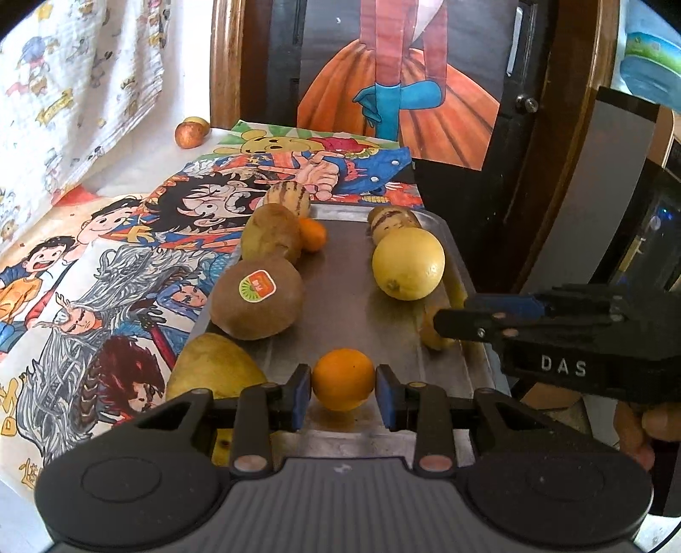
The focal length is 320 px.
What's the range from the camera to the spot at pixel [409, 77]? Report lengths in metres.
0.706 m or so.
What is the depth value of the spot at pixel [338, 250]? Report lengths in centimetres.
Depth: 29.2 cm.
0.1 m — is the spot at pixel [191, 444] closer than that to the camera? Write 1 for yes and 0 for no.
1
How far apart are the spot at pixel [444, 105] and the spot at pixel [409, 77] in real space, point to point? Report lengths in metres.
0.133 m or so.
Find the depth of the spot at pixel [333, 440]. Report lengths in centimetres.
Close to 15.5 cm.
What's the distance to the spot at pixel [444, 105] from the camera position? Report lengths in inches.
29.6 in, roughly.
